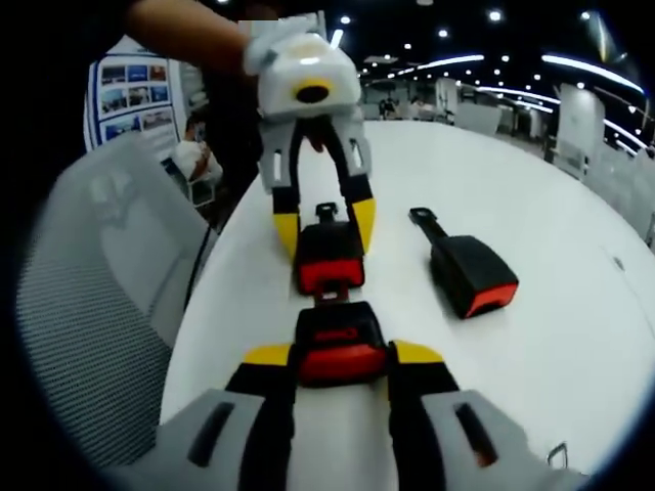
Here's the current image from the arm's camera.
From this vantage point, how far off is point (x=471, y=196)? (Unit: inches)
Answer:
11 in
From this vantage point, how far off is point (x=451, y=189)? (Unit: inches)
Answer:
12 in
From this vantage point, how far off is point (x=180, y=396)? (Unit: inches)
Answer:
4 in
